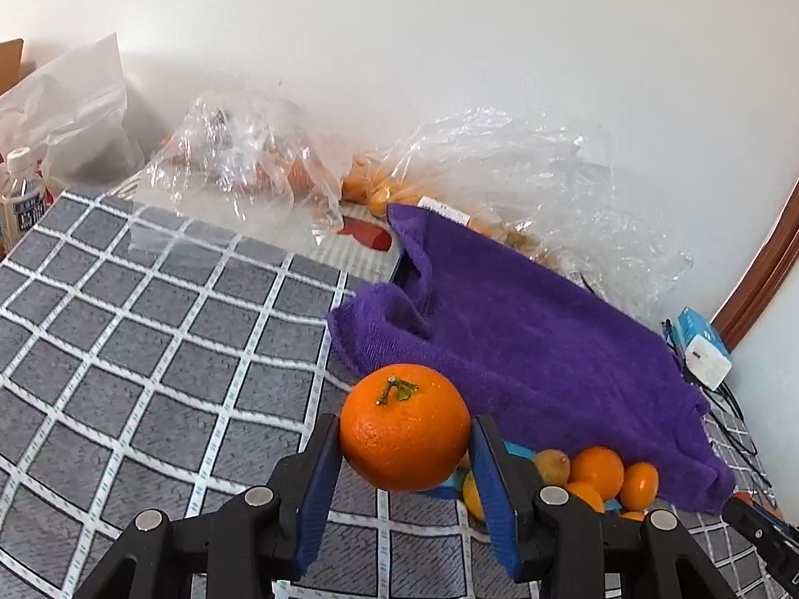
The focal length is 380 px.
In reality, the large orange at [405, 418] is 3.7 centimeters wide.
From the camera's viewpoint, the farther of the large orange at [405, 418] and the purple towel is the purple towel.
